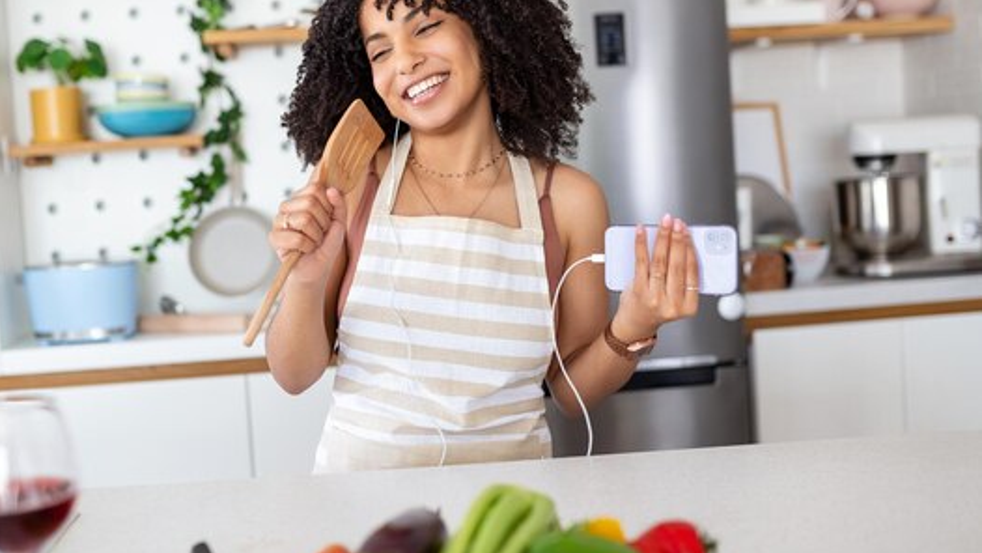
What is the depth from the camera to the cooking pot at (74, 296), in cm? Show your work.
Opposite edges: (26, 301), (139, 301)
Real size parallel to the image plane ≈ 27.1 cm
Size in the image = 139 - 26 = 113 px
Focal length ≈ 1120 px
Depth = focal length * real size / size in the image = 1120 * 27.1 / 113 = 268.6 cm
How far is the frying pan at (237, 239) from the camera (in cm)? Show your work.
Opposite edges: (236, 166), (236, 297)
Real size parallel to the image plane ≈ 35.7 cm
Size in the image = 297 - 166 = 131 px
Depth = focal length * real size / size in the image = 1120 * 35.7 / 131 = 305.2 cm
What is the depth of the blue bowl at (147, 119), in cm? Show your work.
Opposite edges: (97, 121), (197, 117)
Real size parallel to the image plane ≈ 25.8 cm
Size in the image = sqrt((197 - 97)^2 + (121 - 117)^2) = 100 px
Depth = focal length * real size / size in the image = 1120 * 25.8 / 100 = 289.0 cm
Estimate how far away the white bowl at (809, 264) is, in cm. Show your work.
Opposite edges: (803, 237), (803, 285)
Real size parallel to the image plane ≈ 12.8 cm
Size in the image = 285 - 237 = 48 px
Depth = focal length * real size / size in the image = 1120 * 12.8 / 48 = 298.7 cm
